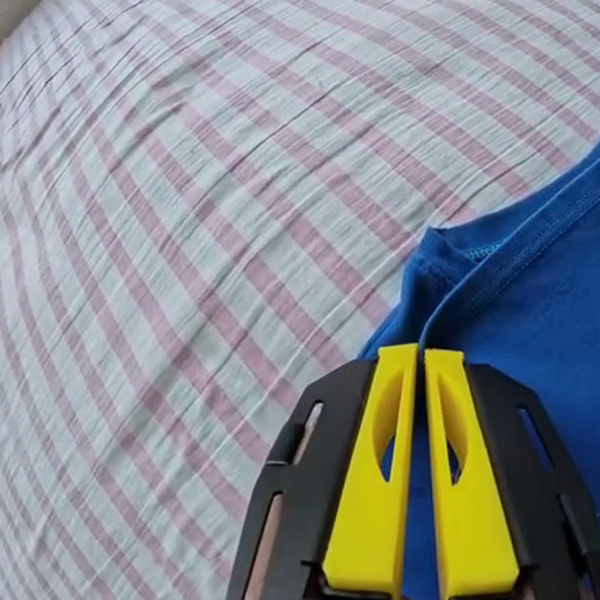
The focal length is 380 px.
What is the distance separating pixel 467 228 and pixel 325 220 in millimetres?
85

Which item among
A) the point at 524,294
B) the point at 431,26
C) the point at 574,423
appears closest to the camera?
the point at 574,423

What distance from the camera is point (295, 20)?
304 millimetres

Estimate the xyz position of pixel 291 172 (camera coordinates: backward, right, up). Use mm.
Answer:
(-250, -8, 84)

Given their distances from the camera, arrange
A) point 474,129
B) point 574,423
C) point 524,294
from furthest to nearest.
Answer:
1. point 474,129
2. point 524,294
3. point 574,423

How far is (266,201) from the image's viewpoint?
9.89 inches

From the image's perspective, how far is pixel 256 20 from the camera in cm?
32.2

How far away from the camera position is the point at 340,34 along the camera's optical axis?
0.280 metres

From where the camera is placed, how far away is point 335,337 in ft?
0.699

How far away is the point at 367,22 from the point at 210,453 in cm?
34.6

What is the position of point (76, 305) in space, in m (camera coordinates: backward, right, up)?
(-0.295, -0.186, 0.000)

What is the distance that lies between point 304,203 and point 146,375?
0.154m

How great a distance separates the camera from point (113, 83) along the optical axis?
1.206 ft

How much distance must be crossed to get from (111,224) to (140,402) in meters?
0.146

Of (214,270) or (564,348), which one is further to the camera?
(214,270)

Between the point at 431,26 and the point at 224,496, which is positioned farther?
the point at 431,26

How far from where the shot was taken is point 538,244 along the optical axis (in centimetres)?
17.6

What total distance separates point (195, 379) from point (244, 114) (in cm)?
19.6

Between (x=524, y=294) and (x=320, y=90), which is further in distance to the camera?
(x=320, y=90)

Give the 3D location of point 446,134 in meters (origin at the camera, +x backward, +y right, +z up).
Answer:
(-0.221, 0.087, 0.109)

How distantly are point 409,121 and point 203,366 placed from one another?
0.206 meters

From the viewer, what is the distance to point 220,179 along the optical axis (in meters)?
0.272

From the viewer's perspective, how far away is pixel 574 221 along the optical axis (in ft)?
0.569
